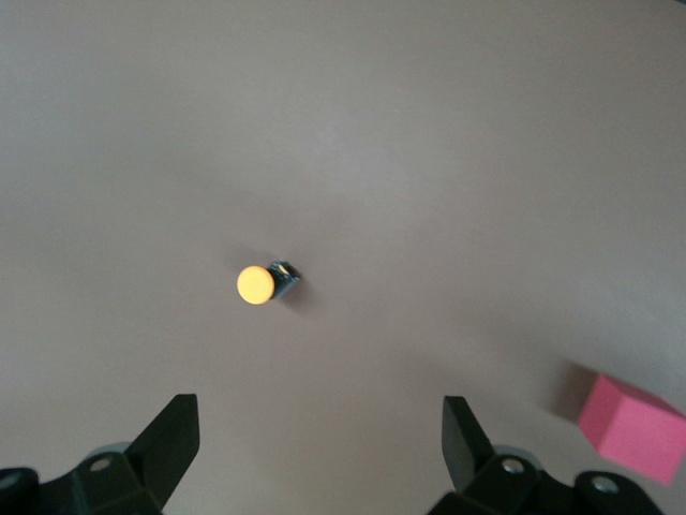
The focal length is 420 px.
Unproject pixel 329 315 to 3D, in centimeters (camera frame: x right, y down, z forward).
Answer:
(-2.0, 6.3, 48.5)

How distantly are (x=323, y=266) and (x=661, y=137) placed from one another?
0.362 m

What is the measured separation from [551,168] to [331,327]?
0.951 ft

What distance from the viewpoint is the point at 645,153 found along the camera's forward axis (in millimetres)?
397

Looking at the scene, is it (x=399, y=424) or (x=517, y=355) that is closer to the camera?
(x=517, y=355)

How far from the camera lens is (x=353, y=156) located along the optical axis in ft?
1.526

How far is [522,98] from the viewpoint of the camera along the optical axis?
1.376 feet

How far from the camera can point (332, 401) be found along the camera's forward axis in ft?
1.613

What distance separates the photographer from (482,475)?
0.102 m

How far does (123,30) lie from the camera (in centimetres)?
52.4

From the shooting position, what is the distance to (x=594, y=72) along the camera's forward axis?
40.3cm

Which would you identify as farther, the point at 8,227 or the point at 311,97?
the point at 8,227

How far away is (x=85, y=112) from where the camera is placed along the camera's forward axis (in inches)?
21.50

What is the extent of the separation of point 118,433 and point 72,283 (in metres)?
0.218

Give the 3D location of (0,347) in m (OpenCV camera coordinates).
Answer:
(-0.512, 0.126, 0.611)

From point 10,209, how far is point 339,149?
19.31 inches

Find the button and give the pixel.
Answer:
(266, 283)

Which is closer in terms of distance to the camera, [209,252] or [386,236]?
[386,236]
